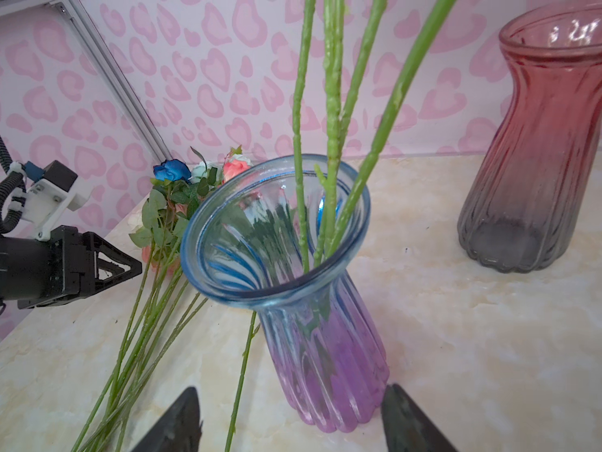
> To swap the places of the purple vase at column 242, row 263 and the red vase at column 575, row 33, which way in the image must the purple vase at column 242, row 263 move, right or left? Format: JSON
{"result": "right"}
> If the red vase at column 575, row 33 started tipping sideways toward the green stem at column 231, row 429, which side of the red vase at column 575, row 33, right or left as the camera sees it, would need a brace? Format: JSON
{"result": "left"}
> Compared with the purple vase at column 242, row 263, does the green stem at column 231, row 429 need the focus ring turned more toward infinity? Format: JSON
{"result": "yes"}
